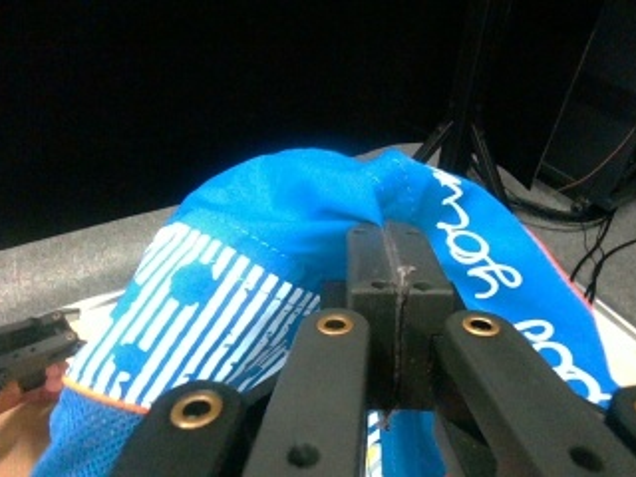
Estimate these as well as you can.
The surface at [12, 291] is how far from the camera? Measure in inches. 46.7
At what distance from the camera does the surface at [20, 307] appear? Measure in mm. 1155
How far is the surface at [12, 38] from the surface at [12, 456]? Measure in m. 0.863
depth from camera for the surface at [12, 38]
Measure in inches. 34.9
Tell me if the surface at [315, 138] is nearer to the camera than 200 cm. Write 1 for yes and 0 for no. 1
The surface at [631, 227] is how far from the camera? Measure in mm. 1474
